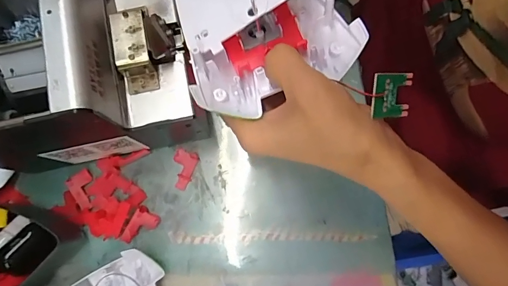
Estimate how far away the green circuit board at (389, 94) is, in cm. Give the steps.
Edge pixels: (392, 72), (392, 117)
Real size ≈ 2.5 cm
Size in the image = 117 - 72 = 45 px
Focal length ≈ 370 px
Distance from the camera = focal length · real size / size in the image = 370 · 2.5 / 45 = 20.6 cm
